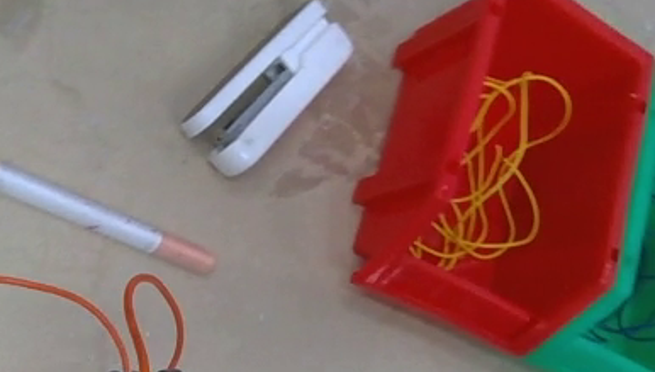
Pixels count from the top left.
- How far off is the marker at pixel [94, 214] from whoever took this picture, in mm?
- 333 millimeters
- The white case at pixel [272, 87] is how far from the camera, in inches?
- 15.2 inches
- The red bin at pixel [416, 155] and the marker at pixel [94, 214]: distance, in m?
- 0.168 meters
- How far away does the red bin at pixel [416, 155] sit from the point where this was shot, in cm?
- 39.4 centimeters
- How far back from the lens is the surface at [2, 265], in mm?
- 314 millimeters
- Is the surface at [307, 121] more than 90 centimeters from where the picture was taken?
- No
